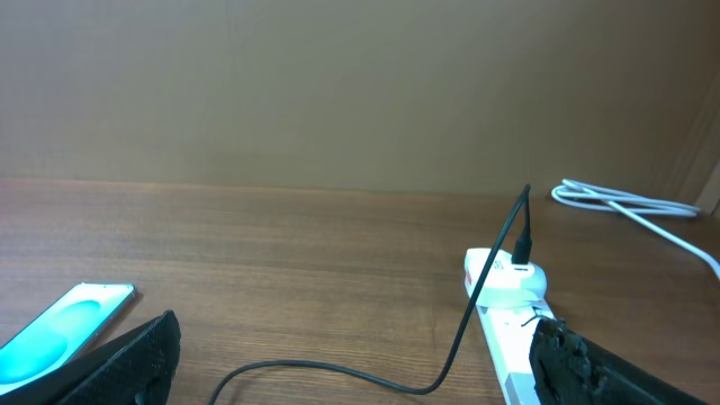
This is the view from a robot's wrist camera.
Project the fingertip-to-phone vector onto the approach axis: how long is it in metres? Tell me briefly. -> Estimated 0.173 m.
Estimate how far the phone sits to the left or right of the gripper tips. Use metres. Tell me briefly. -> Probably 0.264 m left.
